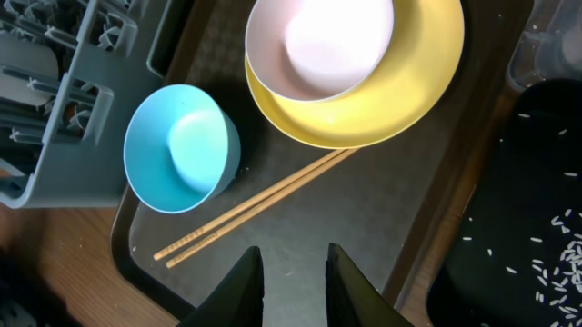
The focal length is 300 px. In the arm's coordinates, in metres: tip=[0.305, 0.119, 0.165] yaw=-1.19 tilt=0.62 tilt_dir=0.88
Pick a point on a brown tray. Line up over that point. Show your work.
Brown tray: pixel (368, 207)
Spot straight below the gripper: (353, 223)
Error right in the image ≈ 0.013 m
Error up in the image ≈ 0.014 m
Image right, in the arm's axes = (cos(yaw), sin(yaw)) = (cos(-1.19), sin(-1.19)) = (0.372, -0.928)
Image up, in the arm's axes = (-sin(yaw), cos(yaw)) = (0.928, 0.372)
Move = error right · image right + error up · image up = 0.013 · (0.372, -0.928) + 0.014 · (0.928, 0.372) = (0.018, -0.007) m
Target = tip + move = (0.305, 0.119) + (0.018, -0.007) = (0.323, 0.112) m
Length of the move = √(0.018² + (-0.007)²) = 0.019 m
Lined up before moving (within 0.02 m)? 0.019 < 0.02, so yes
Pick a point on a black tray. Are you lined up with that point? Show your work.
Black tray: pixel (526, 193)
Spot straight below the gripper: (353, 223)
Error right in the image ≈ 0.127 m
Error up in the image ≈ 0.027 m
Image right, in the arm's axes = (cos(yaw), sin(yaw)) = (cos(-1.19), sin(-1.19)) = (0.372, -0.928)
Image up, in the arm's axes = (-sin(yaw), cos(yaw)) = (0.928, 0.372)
Move = error right · image right + error up · image up = 0.127 · (0.372, -0.928) + 0.027 · (0.928, 0.372) = (0.072, -0.108) m
Target = tip + move = (0.305, 0.119) + (0.072, -0.108) = (0.377, 0.011) m
Length of the move = √(0.072² + (-0.108)²) = 0.130 m
Lined up (within 0.02 m)? 0.130 ≥ 0.02, so no
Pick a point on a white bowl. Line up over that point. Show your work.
White bowl: pixel (318, 40)
Spot straight below the gripper: (353, 223)
Error right in the image ≈ -0.029 m
Error up in the image ≈ 0.169 m
Image right, in the arm's axes = (cos(yaw), sin(yaw)) = (cos(-1.19), sin(-1.19)) = (0.372, -0.928)
Image up, in the arm's axes = (-sin(yaw), cos(yaw)) = (0.928, 0.372)
Move = error right · image right + error up · image up = -0.029 · (0.372, -0.928) + 0.169 · (0.928, 0.372) = (0.146, 0.090) m
Target = tip + move = (0.305, 0.119) + (0.146, 0.090) = (0.451, 0.209) m
Length of the move = √(0.146² + 0.090²) = 0.172 m
Lined up before moving (within 0.02 m)? 0.172 ≥ 0.02, so no
